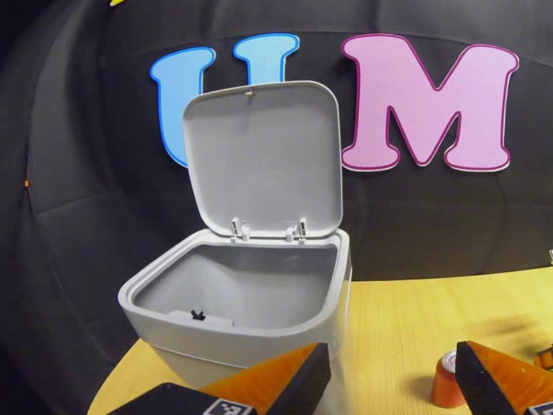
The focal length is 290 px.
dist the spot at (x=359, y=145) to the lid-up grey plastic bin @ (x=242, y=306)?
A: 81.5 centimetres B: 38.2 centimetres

B

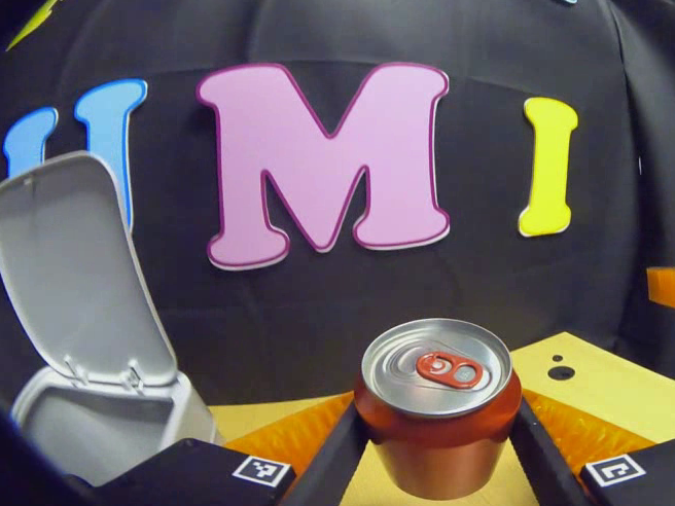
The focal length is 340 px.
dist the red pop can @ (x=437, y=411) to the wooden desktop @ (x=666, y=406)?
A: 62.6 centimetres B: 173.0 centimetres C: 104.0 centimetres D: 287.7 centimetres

A

